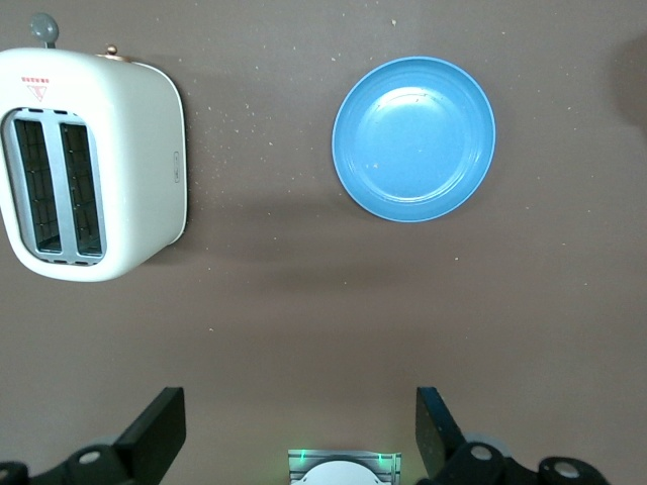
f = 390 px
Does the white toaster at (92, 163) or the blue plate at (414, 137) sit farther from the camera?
Comparing the white toaster at (92, 163) with the blue plate at (414, 137), the object at greater depth is the blue plate.

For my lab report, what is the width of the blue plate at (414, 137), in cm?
The blue plate at (414, 137) is approximately 20.0 centimetres in width.

